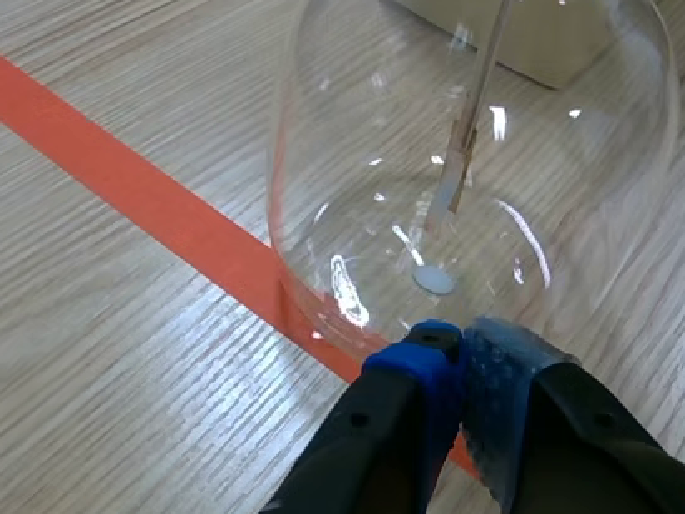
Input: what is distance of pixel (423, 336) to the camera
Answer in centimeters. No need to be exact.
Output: 12 centimeters.
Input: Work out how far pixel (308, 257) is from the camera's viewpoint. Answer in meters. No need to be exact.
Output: 0.20 meters.
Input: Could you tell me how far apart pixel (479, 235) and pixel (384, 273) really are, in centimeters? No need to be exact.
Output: 4 centimeters.
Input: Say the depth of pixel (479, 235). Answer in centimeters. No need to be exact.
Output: 21 centimeters.
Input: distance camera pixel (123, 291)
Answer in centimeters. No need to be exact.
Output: 19 centimeters.
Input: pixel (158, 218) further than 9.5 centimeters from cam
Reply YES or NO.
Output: YES.
